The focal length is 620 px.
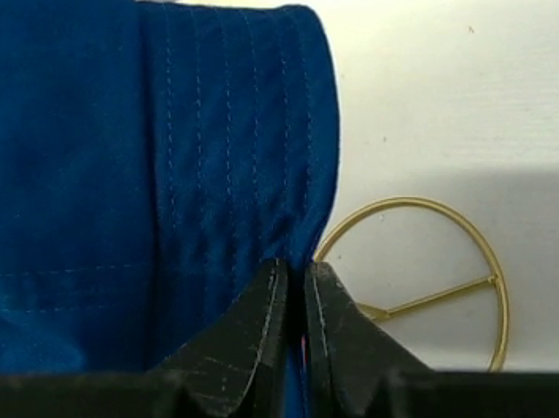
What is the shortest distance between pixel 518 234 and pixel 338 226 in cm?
12.1

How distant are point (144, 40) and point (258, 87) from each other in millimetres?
37

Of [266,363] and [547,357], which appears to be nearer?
[266,363]

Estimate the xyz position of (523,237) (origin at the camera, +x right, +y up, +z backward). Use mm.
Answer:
(131, -15, -329)

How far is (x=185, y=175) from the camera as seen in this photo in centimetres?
16.0

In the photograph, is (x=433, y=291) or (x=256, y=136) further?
(x=433, y=291)

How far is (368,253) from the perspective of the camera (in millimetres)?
394

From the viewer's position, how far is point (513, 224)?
334 millimetres

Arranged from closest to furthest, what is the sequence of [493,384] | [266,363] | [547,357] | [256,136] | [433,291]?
[493,384], [266,363], [256,136], [547,357], [433,291]

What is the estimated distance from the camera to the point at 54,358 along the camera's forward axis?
15.9 cm

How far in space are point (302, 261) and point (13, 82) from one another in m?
0.091

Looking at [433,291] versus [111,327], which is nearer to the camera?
[111,327]

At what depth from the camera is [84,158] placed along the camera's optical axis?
0.164 meters

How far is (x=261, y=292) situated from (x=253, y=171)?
47 millimetres

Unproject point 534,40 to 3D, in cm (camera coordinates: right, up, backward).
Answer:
(14.8, 9.8, -35.2)

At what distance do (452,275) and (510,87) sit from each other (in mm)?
115

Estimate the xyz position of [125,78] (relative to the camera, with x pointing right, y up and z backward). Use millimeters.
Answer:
(-41, 35, -167)

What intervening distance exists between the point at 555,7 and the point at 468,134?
88 mm

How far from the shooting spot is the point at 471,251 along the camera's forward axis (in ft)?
1.139

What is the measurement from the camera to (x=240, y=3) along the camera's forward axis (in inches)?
21.84

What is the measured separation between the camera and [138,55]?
16.8cm

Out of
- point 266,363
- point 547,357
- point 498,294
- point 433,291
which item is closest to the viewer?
point 266,363

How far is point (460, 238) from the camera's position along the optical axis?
354mm
